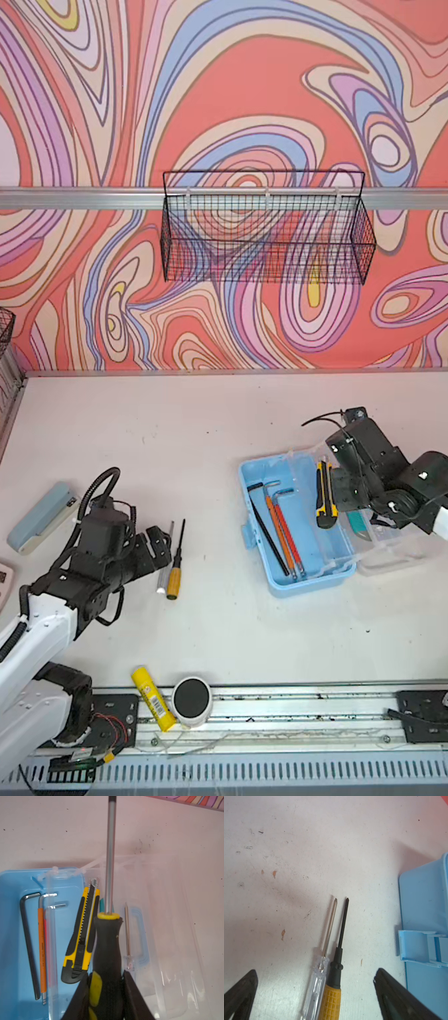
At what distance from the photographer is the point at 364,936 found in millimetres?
203

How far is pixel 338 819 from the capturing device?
0.637ft

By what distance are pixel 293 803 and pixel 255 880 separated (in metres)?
0.109

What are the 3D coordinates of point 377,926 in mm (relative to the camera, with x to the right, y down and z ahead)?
(66, 28, 222)

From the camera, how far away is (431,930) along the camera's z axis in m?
0.217

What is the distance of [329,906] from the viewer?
0.171 metres

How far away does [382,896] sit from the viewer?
236 mm

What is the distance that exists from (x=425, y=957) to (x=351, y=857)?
0.182 metres

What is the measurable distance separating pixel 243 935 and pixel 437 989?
0.266 meters

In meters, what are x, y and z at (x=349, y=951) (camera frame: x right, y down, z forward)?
(0.017, 0.058, 0.183)

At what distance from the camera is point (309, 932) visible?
150 mm

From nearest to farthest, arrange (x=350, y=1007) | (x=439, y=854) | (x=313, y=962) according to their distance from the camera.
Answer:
1. (x=313, y=962)
2. (x=350, y=1007)
3. (x=439, y=854)

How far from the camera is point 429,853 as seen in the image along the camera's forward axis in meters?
0.360

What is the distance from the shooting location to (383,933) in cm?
22.7

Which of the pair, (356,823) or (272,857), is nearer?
(272,857)

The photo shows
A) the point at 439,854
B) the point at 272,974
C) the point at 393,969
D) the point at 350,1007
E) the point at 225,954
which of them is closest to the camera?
the point at 225,954

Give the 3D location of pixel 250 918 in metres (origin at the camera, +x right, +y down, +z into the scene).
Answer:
(-0.086, 0.010, 0.114)

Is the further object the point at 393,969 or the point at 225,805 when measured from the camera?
the point at 393,969

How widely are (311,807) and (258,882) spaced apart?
12.3 centimetres

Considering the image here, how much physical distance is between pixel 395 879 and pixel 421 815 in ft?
0.724

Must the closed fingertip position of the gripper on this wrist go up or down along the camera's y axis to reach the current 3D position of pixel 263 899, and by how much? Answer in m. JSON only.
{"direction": "up", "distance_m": 0.058}

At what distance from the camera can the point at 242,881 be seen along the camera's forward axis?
112mm

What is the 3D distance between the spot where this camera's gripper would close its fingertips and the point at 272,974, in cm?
5.9

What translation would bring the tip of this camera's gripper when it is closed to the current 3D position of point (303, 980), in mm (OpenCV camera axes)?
(-22, 28, 47)

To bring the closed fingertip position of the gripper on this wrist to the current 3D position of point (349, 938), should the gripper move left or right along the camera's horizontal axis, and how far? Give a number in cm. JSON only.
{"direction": "right", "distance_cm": 3.4}

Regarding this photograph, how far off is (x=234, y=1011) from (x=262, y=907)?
0.082 m

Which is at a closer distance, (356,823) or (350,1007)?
(350,1007)
